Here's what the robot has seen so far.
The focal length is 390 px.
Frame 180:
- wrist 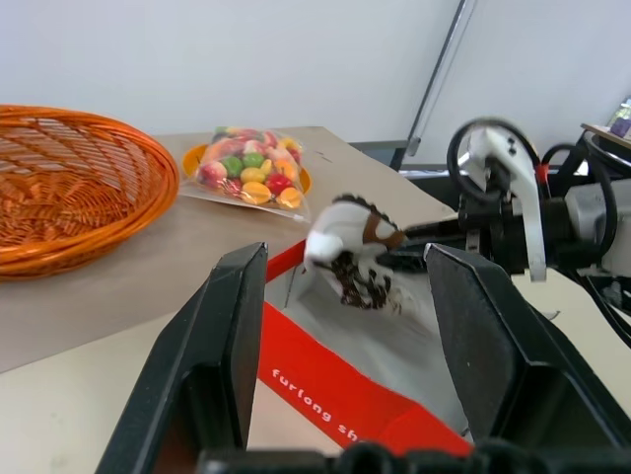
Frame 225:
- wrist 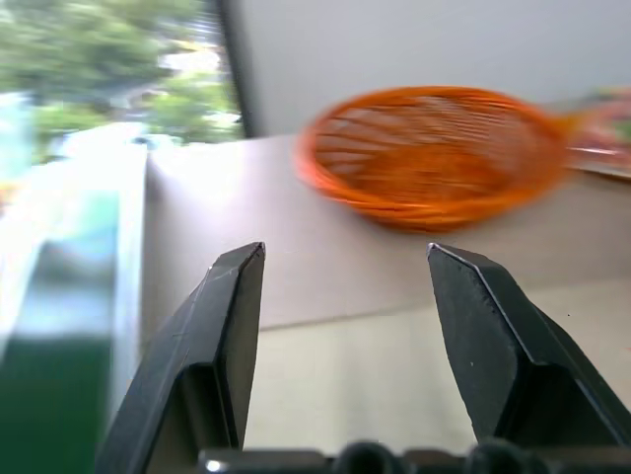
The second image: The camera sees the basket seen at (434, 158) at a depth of 41.9 centimetres.
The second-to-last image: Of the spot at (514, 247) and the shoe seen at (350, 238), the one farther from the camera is the shoe seen at (350, 238).
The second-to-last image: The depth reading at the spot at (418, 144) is 99.0 centimetres.
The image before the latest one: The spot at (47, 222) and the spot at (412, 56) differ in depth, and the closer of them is the spot at (47, 222).
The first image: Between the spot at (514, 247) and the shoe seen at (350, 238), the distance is 11.1 centimetres.
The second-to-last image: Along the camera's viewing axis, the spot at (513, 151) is 23.0 centimetres out.
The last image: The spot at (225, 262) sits 8.3 centimetres from the camera.
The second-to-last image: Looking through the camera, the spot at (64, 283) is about 33.4 centimetres away.
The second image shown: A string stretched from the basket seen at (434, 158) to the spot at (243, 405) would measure 39.3 centimetres.
